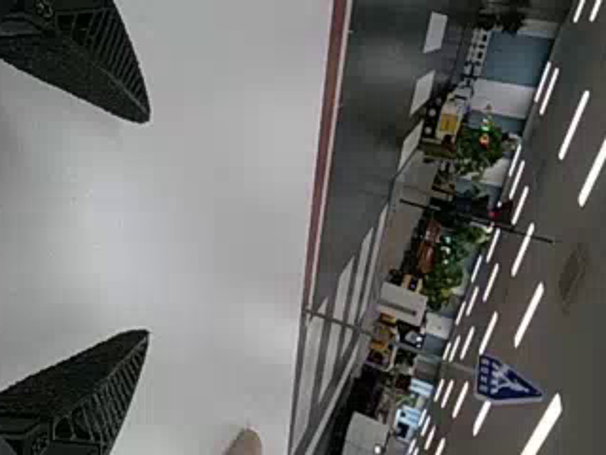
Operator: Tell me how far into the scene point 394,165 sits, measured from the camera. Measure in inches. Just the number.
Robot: 233.7
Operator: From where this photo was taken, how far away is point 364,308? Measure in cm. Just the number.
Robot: 681.1
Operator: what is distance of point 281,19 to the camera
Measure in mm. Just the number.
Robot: 339
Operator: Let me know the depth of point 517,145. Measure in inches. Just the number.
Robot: 397.2
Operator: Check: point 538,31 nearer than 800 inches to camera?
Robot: yes
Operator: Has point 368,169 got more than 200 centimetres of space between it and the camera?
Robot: yes
